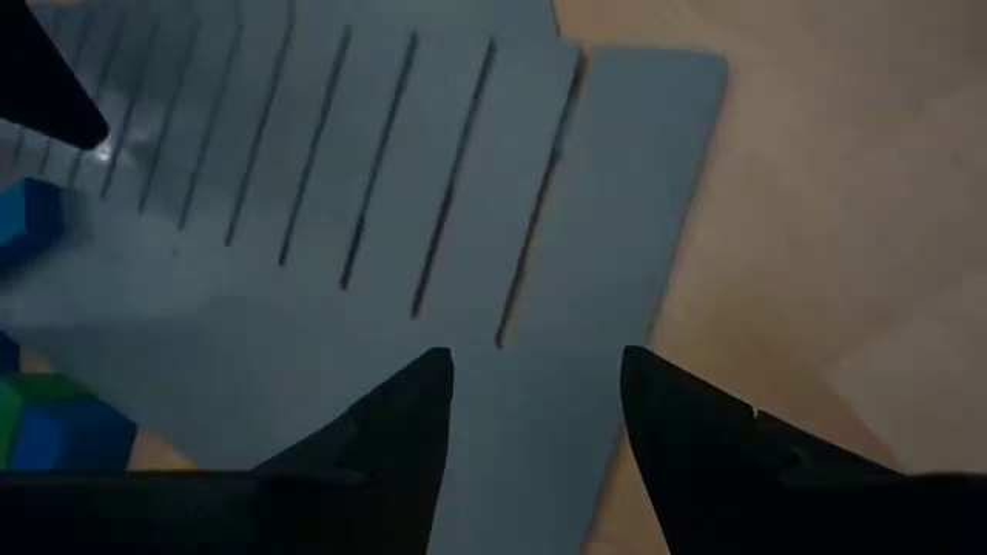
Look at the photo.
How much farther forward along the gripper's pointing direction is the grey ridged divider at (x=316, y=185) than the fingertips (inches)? 3.7 in
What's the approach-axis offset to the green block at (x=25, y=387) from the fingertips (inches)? 3.7 in
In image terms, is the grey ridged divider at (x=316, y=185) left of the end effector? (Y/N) Y
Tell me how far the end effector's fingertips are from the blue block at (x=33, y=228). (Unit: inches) 11.1 in
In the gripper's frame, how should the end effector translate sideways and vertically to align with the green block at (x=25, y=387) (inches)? left by 8.7 in, down by 2.5 in
